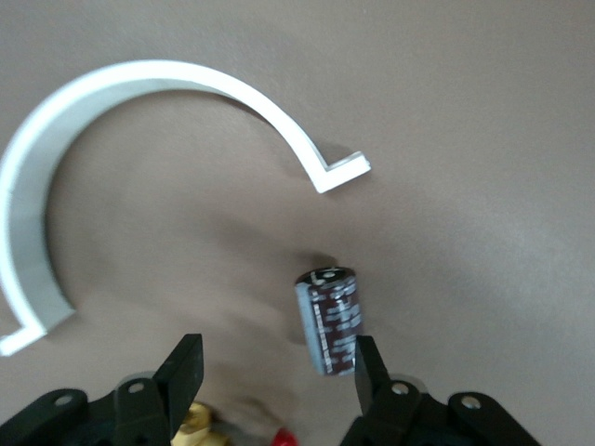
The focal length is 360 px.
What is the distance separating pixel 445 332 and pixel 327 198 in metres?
0.101

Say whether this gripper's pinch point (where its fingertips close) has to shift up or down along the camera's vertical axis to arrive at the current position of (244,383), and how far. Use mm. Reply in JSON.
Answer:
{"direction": "down", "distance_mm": 27}

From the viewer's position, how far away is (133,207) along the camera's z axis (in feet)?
0.612

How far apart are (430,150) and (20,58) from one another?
20.6 centimetres

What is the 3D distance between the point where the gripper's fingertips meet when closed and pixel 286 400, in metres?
0.058

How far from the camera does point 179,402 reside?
129 mm

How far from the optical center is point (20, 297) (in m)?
0.167

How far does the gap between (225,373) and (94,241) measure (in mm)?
102

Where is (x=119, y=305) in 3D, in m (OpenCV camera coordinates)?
(-0.099, 0.043, 0.196)

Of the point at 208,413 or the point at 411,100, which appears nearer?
the point at 411,100

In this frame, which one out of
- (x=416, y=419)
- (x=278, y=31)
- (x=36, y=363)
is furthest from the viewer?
(x=36, y=363)

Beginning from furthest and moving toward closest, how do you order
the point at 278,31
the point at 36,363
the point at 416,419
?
the point at 36,363 → the point at 278,31 → the point at 416,419

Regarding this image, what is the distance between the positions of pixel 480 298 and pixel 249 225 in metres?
0.132

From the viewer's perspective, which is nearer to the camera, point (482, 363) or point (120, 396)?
point (120, 396)

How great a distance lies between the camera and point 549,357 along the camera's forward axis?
0.204 meters

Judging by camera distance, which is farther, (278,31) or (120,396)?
(278,31)

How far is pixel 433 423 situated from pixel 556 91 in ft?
0.560

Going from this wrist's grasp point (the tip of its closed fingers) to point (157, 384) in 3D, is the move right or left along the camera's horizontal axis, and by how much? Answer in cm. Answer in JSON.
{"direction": "left", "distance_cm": 3.6}

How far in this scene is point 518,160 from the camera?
18.4cm

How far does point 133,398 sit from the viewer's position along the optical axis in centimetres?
10.7

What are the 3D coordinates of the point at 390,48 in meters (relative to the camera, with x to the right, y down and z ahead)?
(0.044, -0.087, 0.174)

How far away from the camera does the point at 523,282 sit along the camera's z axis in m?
0.196

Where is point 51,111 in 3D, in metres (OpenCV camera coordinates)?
(-0.106, -0.049, 0.152)

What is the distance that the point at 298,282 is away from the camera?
0.186 meters

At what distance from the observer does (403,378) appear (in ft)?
0.382

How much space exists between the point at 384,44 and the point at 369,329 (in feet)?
0.487

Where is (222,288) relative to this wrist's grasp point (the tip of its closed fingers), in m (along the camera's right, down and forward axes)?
(-0.032, -0.029, 0.031)
